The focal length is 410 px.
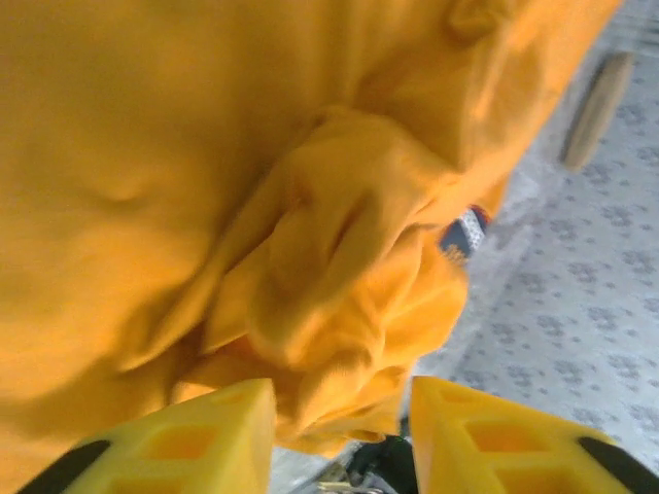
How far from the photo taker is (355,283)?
13.0 cm

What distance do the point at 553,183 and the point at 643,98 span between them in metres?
0.277

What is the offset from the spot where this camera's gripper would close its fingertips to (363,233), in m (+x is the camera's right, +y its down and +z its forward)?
(0.008, -0.040, 0.036)

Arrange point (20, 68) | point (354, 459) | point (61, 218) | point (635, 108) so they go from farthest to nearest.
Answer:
point (635, 108) > point (354, 459) > point (61, 218) > point (20, 68)

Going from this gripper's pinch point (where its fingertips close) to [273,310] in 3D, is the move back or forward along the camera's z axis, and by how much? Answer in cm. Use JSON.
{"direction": "forward", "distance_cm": 4.1}

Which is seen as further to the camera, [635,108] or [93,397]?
[635,108]

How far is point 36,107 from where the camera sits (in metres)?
0.098

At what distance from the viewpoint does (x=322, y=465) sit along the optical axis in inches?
16.61

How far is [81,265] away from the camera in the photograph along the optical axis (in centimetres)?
12.5

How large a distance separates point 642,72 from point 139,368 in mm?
912

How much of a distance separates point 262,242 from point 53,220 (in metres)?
0.066

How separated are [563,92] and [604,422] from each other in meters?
0.583

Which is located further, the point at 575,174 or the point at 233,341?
the point at 575,174

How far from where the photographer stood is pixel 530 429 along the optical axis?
0.066m

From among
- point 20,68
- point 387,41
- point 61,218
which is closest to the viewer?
point 20,68

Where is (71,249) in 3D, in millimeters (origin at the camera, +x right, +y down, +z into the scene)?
(-79, 1, 120)

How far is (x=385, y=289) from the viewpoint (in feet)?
0.458

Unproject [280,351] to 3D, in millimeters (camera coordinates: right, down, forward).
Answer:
(-17, 34, 130)

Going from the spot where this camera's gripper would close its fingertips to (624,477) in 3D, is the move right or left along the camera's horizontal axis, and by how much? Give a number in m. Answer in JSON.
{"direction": "right", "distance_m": 0.037}

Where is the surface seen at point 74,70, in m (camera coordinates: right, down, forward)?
(-0.065, -0.044, 0.100)

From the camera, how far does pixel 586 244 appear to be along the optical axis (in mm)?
733

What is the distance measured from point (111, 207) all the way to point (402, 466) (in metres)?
0.545

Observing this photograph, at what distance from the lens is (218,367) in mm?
153

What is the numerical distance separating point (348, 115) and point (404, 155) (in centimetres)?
3.3

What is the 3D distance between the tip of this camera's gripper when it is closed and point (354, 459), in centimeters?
47.0

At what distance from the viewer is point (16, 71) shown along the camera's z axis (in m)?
0.093

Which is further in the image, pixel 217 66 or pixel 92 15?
pixel 217 66
